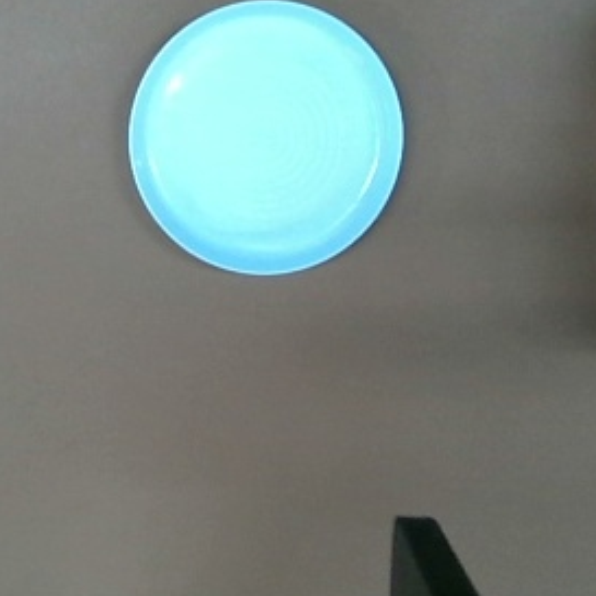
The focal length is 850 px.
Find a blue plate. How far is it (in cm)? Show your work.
Pixel: (267, 110)
Opposite edges: (129, 137), (402, 137)
Span in pixels = 402 - 129 = 273 px
Real span ≈ 18.6 cm
Depth = focal length × real span / span in pixels = 850 × 18.6 / 273 = 57.9 cm
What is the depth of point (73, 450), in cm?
63.6
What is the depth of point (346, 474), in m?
0.63
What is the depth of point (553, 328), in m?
0.60
